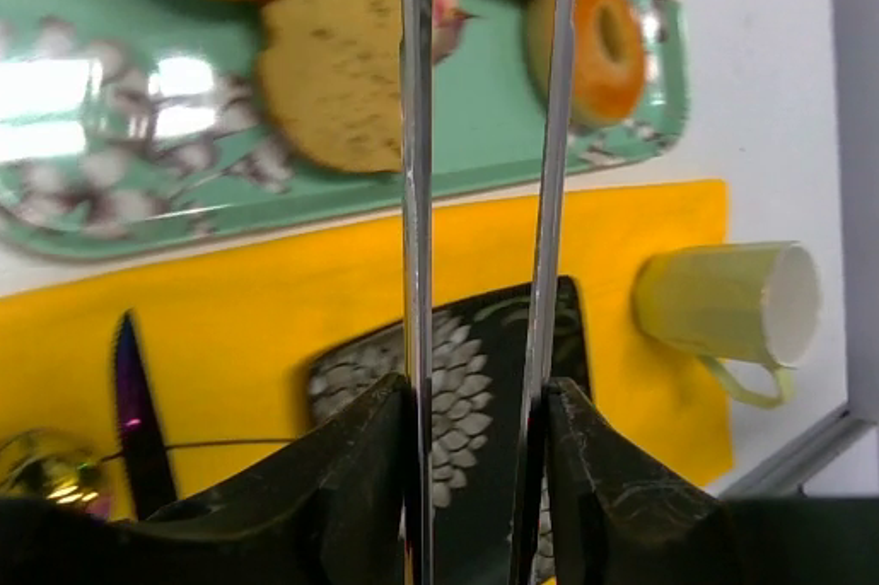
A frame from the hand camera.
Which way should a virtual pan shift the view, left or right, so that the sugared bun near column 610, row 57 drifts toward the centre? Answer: right
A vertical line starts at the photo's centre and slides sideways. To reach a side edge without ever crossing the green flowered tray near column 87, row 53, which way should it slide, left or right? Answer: right
